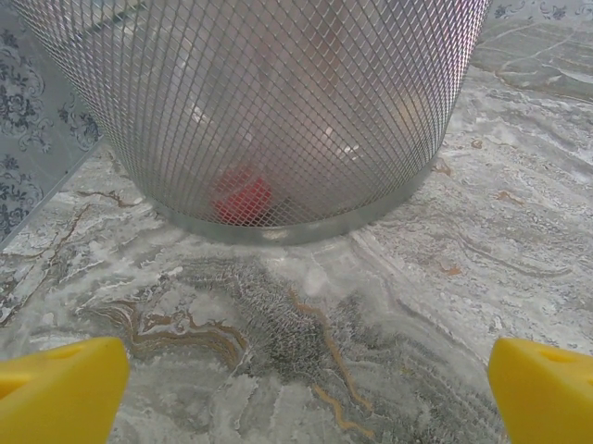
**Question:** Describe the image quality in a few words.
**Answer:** Slightly soft and hazy

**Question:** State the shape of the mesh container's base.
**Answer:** Round

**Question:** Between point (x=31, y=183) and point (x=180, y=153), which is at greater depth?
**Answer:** point (x=31, y=183)

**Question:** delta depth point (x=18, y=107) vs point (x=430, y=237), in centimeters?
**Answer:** 8.2

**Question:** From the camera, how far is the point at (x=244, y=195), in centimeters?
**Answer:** 16.9

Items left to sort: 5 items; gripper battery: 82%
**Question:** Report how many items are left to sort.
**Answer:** There are 5 items left to sort.

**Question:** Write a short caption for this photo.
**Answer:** Mesh basket on a marbled surface

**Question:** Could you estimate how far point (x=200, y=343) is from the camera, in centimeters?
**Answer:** 16.3

